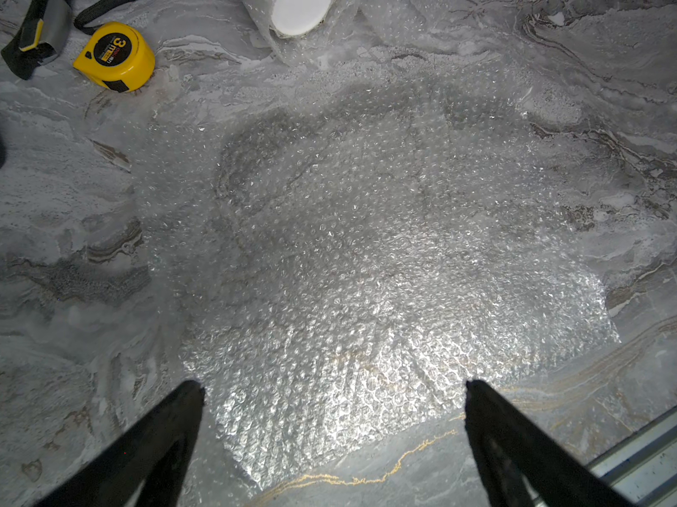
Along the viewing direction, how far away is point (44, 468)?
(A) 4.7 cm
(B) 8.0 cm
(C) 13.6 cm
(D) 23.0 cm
(D) 23.0 cm
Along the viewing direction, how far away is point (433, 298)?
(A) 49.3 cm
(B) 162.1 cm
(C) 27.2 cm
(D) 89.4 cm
(C) 27.2 cm
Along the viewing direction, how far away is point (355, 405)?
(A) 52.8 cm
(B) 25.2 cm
(B) 25.2 cm
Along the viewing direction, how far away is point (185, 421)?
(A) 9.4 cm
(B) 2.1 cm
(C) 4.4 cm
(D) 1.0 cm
(A) 9.4 cm
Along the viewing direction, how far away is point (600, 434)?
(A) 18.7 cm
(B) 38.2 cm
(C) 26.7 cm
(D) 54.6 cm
(C) 26.7 cm
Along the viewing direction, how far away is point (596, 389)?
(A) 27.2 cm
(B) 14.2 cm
(A) 27.2 cm
